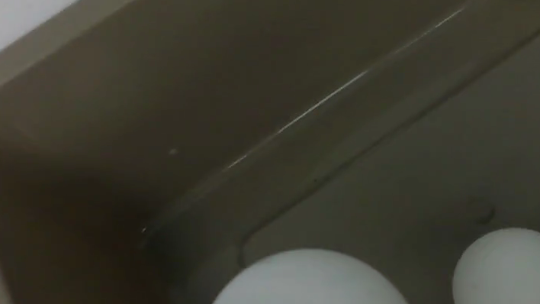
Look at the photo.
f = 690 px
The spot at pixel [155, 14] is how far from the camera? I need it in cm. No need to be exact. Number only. 26
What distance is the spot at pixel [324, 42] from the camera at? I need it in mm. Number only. 309
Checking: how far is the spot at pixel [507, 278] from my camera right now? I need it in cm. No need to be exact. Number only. 24
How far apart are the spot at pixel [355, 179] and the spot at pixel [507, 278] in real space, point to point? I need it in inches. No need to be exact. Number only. 4
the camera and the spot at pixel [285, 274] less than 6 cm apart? no
